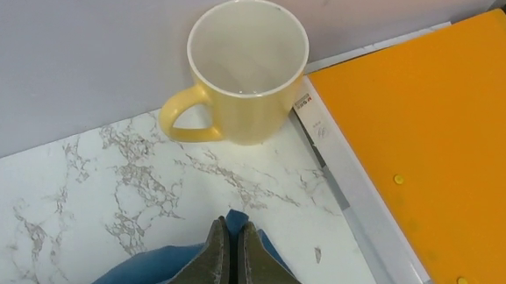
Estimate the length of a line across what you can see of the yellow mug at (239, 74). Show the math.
Real span ≈ 11.4 cm
Endpoints: (214, 141), (267, 1)
Apparent span = sqrt((267 - 214)^2 + (141 - 1)^2) = 150 px
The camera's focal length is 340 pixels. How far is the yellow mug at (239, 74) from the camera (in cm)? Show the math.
Depth = focal length * real span / apparent span = 340 * 11.4 / 150 = 25.8 cm
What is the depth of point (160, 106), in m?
0.326
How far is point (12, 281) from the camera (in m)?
0.282
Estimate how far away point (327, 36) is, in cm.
31.0
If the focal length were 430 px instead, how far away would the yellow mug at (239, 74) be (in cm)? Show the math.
Depth = focal length * real span / apparent span = 430 * 11.4 / 150 = 32.7 cm
